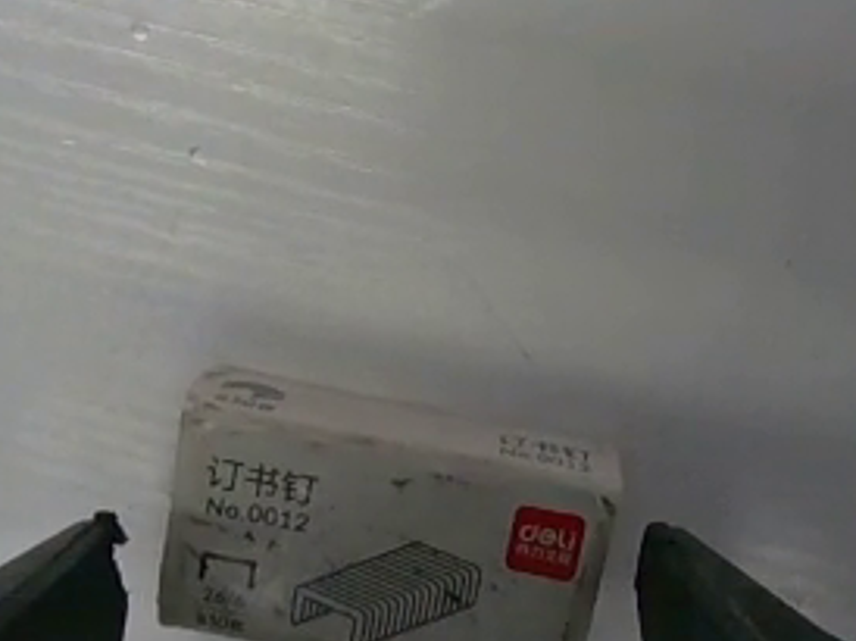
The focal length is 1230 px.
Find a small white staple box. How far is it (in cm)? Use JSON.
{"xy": [351, 526], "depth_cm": 14.7}
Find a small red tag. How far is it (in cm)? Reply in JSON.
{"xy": [545, 542], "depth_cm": 14.6}
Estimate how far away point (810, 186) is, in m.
0.146
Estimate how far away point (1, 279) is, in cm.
15.7
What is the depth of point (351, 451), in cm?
14.5
